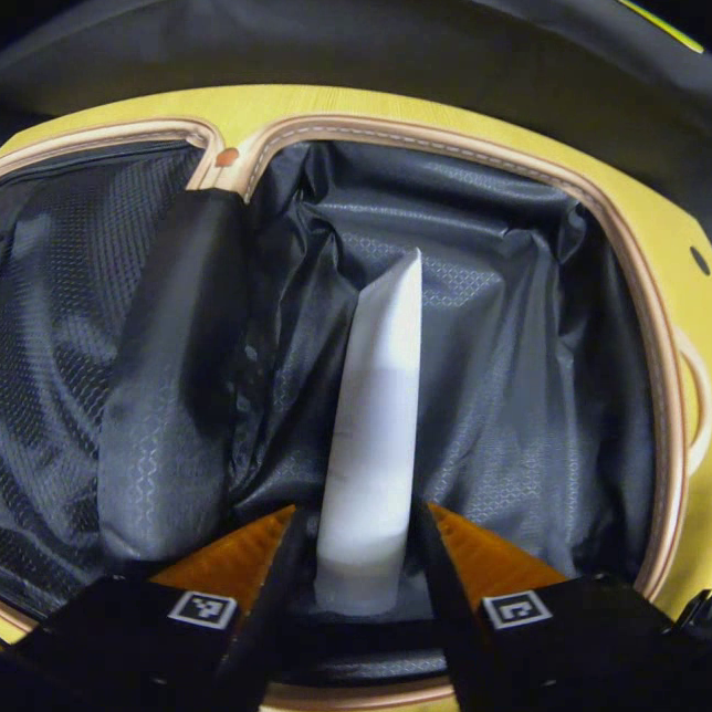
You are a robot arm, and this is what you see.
The white tube: how wide? Don't use digits. Thirty-two millimetres.
Camera-to-open suitcase range? Don't use digits. One hundred eighty-one millimetres.
